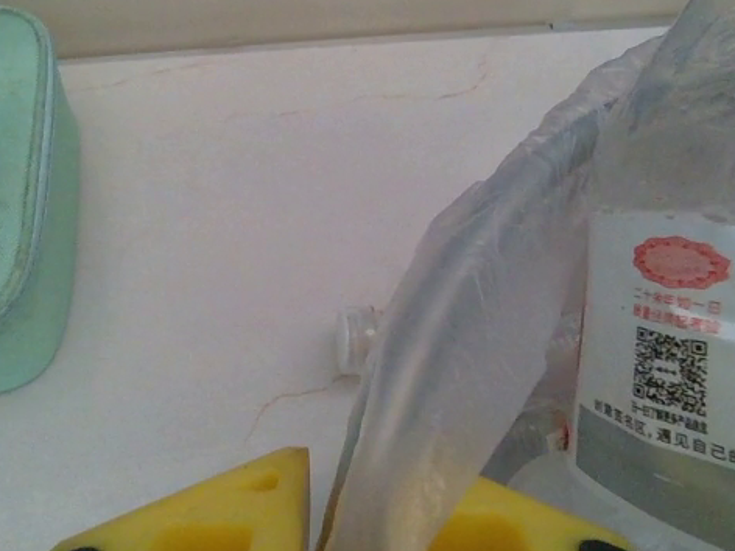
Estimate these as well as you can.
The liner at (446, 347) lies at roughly 3.1 inches from the camera.
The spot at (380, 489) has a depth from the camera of 2.7 inches.
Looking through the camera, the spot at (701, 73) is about 4.1 inches away.
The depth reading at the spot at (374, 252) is 16.8 inches.
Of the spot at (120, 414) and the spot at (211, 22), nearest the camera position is the spot at (120, 414).
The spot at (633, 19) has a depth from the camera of 25.3 inches.
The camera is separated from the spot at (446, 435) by 2.9 inches.
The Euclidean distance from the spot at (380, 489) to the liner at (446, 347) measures 0.8 inches.
